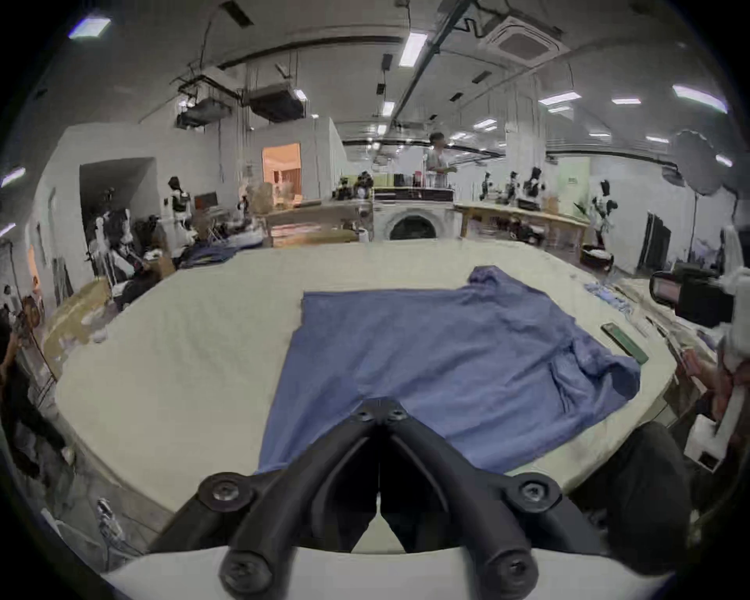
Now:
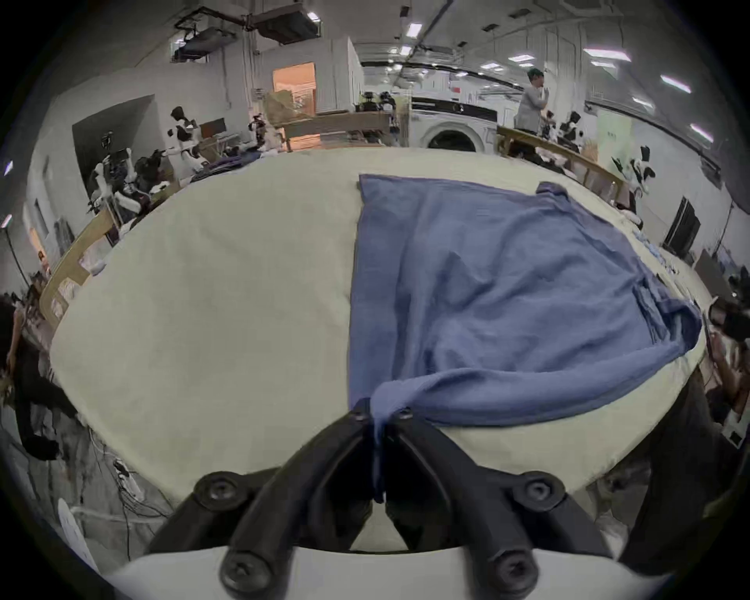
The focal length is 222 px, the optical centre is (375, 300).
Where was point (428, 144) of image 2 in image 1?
[390, 232]
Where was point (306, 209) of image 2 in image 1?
[260, 324]
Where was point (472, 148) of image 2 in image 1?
[432, 230]
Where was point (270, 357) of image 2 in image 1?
[223, 433]
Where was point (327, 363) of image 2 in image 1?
[252, 440]
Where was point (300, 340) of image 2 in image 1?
[240, 425]
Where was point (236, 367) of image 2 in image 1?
[204, 437]
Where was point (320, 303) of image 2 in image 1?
[254, 404]
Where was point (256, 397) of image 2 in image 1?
[213, 454]
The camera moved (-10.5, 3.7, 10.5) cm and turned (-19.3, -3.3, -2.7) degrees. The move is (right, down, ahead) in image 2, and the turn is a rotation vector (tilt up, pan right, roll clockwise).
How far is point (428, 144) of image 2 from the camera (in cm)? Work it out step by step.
Same point in image 1: (390, 232)
Lens distortion: too large to triangulate
Depth ≈ 115.4 cm
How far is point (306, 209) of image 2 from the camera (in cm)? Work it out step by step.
Same point in image 1: (260, 324)
Lens distortion: too large to triangulate
Depth ≈ 31.9 cm
